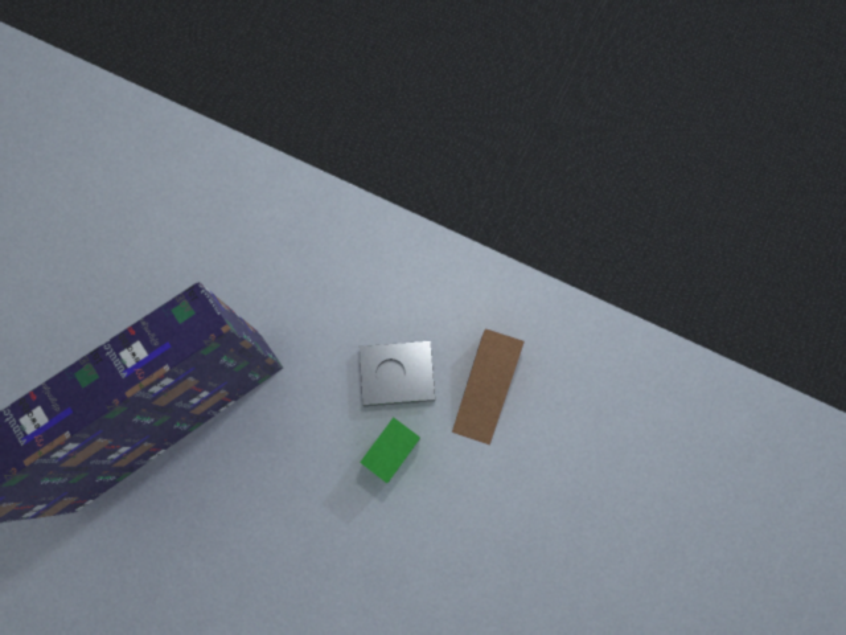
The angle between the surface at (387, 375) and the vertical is 90°.
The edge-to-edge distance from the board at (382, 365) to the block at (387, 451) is 16 mm.
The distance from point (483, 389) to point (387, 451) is 116 mm.
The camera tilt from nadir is 14°.
